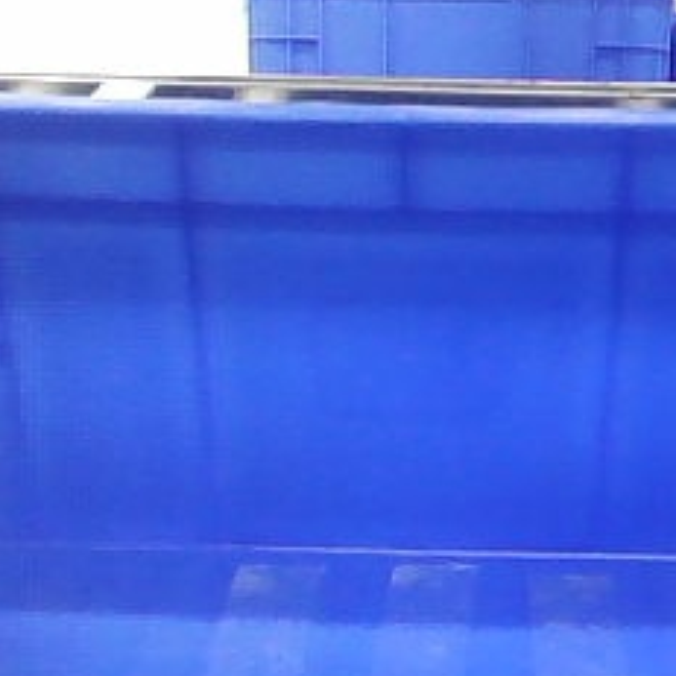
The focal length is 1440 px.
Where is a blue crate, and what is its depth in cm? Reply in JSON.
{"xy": [343, 16], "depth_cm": 144.2}
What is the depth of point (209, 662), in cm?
46.5
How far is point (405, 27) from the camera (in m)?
1.449
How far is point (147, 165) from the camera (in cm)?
45.0
